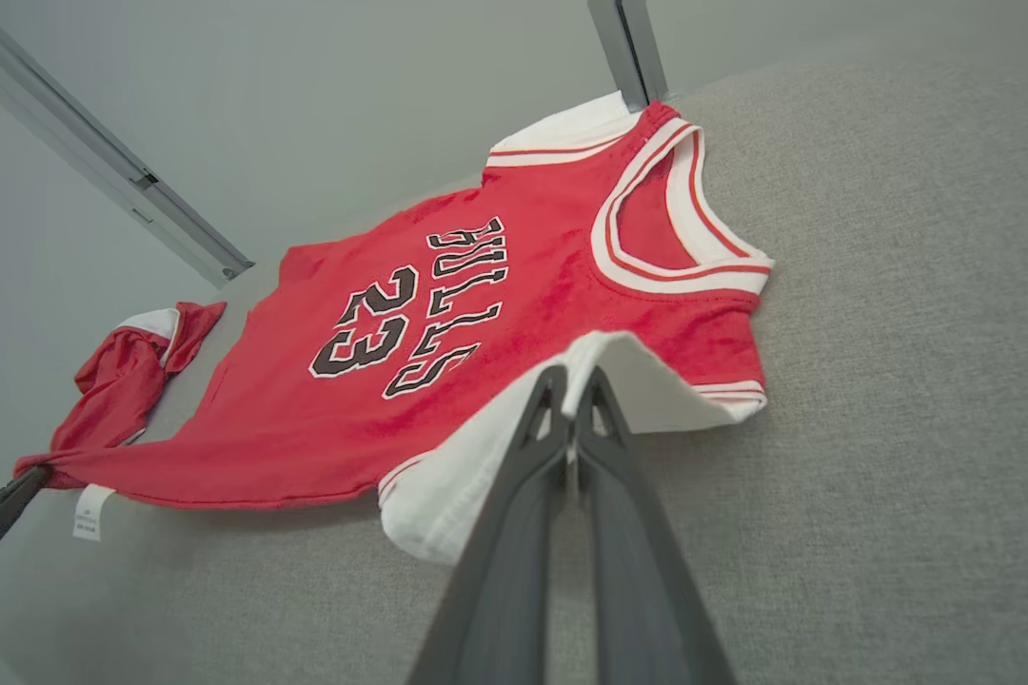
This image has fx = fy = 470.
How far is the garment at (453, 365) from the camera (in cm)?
27.1
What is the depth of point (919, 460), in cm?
15.8
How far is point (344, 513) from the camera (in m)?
0.257
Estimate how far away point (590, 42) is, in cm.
70.4
